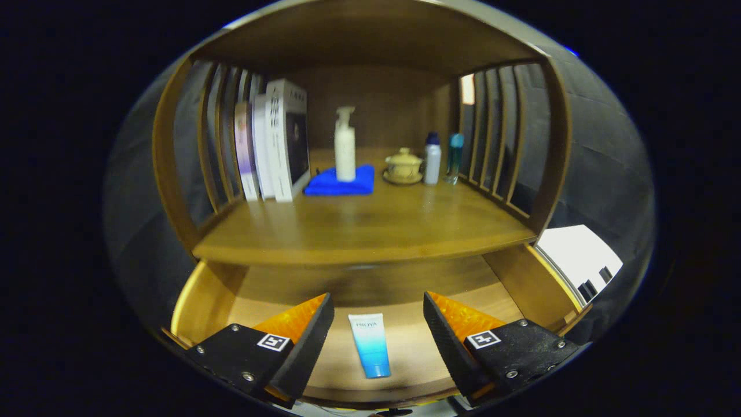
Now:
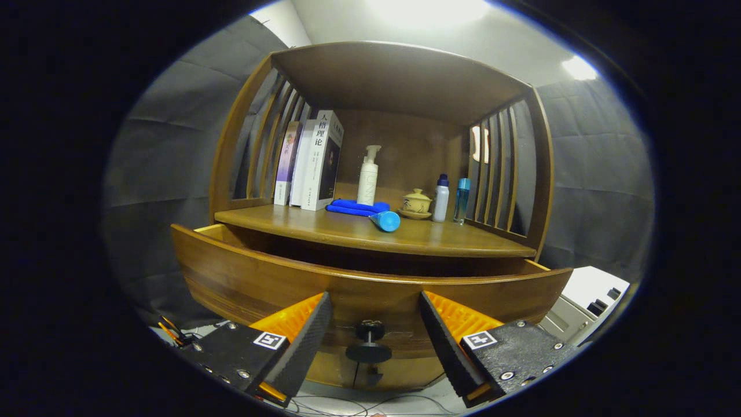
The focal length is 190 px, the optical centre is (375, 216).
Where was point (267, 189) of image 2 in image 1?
[233, 189]
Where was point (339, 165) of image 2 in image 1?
[308, 134]
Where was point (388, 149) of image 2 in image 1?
[363, 105]
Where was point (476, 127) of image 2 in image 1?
[467, 77]
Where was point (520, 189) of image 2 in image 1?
[525, 160]
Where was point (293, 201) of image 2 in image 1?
[265, 194]
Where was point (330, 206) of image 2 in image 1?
[308, 189]
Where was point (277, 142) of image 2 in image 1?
[226, 135]
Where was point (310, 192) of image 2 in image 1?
[280, 181]
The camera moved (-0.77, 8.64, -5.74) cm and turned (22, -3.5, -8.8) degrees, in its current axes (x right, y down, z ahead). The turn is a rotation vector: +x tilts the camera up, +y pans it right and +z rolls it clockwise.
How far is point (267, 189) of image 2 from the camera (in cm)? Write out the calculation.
Same point in image 1: (233, 189)
Lens distortion: too large to triangulate
Estimated depth ~ 38.2 cm
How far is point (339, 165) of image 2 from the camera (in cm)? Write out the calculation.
Same point in image 1: (308, 134)
Lens distortion: too large to triangulate
Estimated depth ~ 54.6 cm
